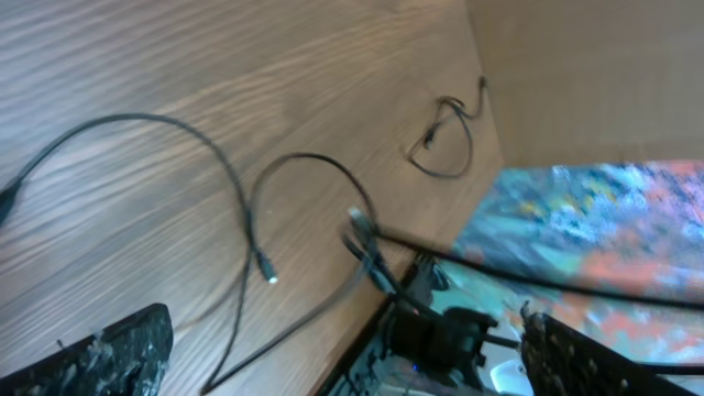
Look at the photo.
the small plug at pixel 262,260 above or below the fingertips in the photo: above
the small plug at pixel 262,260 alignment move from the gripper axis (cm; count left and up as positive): (+9.9, -15.9)
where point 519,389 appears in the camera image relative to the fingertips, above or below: below
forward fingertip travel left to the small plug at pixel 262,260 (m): 0.248
